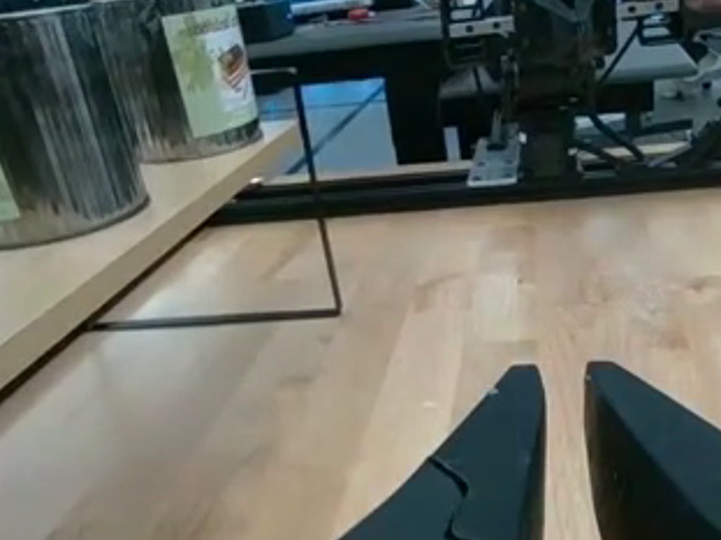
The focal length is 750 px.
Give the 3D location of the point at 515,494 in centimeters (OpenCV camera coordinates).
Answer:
(1.4, 2.0, 6.6)

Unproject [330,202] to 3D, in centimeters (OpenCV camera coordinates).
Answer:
(-2.8, -7.0, 78.9)

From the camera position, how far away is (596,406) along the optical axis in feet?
0.305

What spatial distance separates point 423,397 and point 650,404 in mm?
360

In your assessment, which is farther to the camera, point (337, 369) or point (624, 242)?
point (624, 242)

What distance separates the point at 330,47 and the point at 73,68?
0.760m

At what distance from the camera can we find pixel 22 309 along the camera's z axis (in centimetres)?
26.4

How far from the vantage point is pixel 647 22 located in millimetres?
572

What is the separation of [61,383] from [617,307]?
1.239 ft

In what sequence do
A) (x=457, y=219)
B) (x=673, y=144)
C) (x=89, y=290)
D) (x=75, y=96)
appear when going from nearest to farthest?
(x=89, y=290)
(x=75, y=96)
(x=457, y=219)
(x=673, y=144)

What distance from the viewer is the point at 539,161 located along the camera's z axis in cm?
73.4

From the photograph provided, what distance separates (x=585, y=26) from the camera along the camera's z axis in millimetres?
536

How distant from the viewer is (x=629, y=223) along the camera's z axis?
24.95 inches

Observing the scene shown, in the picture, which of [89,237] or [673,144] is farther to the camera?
[673,144]

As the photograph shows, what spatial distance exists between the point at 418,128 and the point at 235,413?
0.685m

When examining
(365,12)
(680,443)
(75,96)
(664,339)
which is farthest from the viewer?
(365,12)

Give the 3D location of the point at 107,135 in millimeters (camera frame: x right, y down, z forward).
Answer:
(-105, -57, 338)

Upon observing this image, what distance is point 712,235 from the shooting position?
582 millimetres

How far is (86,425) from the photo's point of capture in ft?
1.584

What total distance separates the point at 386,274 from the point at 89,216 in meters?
0.317

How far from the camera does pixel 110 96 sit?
0.340m

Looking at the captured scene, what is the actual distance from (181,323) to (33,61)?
312 millimetres

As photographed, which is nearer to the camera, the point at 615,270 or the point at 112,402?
the point at 112,402
